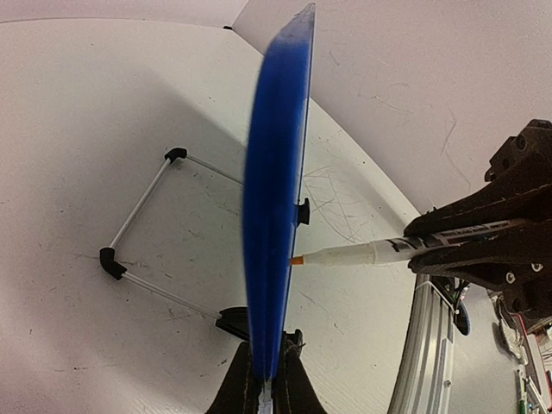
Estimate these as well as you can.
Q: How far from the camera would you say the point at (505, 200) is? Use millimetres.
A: Close to 102 millimetres.
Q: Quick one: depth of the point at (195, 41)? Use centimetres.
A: It's 53.7 centimetres away.
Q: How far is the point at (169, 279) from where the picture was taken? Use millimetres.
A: 218 millimetres, roughly.
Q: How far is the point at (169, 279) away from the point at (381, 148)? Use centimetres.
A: 62.4 centimetres or so.
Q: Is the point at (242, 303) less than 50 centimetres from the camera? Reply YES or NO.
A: YES.
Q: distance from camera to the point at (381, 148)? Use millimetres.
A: Maybe 690 millimetres.
